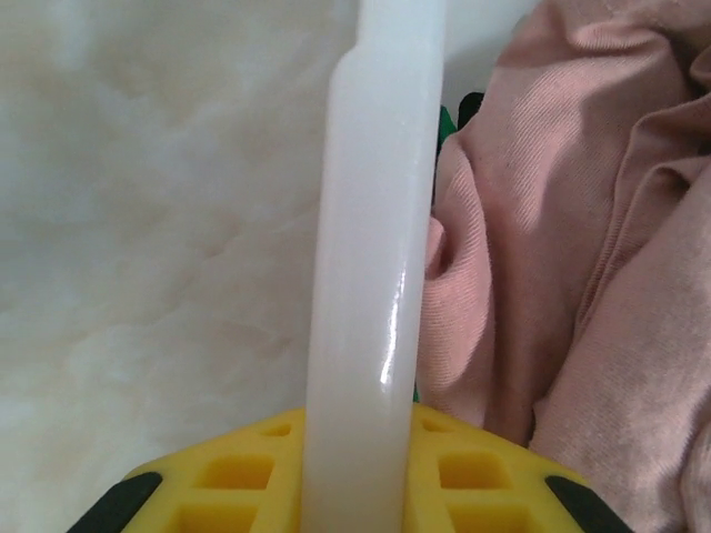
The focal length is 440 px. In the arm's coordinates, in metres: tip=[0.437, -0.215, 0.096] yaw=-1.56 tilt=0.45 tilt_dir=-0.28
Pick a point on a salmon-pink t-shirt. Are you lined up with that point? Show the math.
Salmon-pink t-shirt: at (578, 255)
Going straight down, the gripper lands at: (323, 352)
Error right in the picture: about 0.062 m
Error up in the picture: about 0.037 m
Picture right, in the arm's axes = (cos(yaw), sin(yaw)) = (cos(-1.56), sin(-1.56)) = (0.011, -1.000)
Picture up, in the arm's axes = (-sin(yaw), cos(yaw)) = (1.000, 0.011)
Move = error right * picture right + error up * picture up = 0.062 * (0.011, -1.000) + 0.037 * (1.000, 0.011) = (0.038, -0.062) m
New position = tip + move = (0.437, -0.215) + (0.038, -0.062) = (0.475, -0.277) m
Distance to move = sqrt(0.038^2 + (-0.062)^2) = 0.073 m
Lined up (within 0.02 m)? 0.073 >= 0.02, so no
